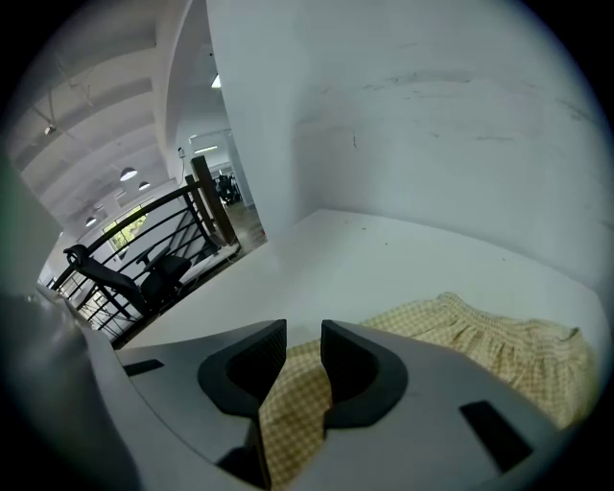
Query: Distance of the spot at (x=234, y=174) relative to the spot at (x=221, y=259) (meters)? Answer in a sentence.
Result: As the crow flies, the spot at (x=221, y=259) to the spot at (x=234, y=174) is 3.527 m.
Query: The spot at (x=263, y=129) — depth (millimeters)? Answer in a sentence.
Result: The range from the camera to the spot at (x=263, y=129) is 412 mm.
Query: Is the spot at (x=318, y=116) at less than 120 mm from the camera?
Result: no
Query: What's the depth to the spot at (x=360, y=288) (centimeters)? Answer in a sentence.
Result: Seen from the camera, the spot at (x=360, y=288) lies at a depth of 18.2 cm.
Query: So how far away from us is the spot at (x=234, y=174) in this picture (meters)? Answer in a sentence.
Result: The camera sees the spot at (x=234, y=174) at a depth of 3.990 m.
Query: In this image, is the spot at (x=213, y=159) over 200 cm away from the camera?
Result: yes
